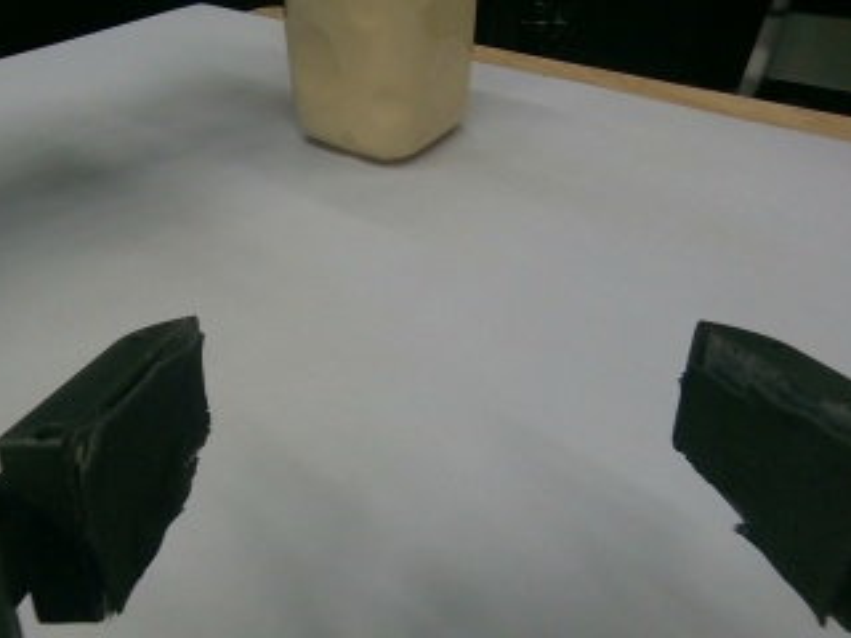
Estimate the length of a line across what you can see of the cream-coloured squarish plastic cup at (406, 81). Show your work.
True span ~ 9.7 cm
Edge pixels: (293, 81), (469, 81)
Span in the image = 469 - 293 = 176 px
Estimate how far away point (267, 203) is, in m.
0.294
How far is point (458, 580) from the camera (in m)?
0.148
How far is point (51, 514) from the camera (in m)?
0.061
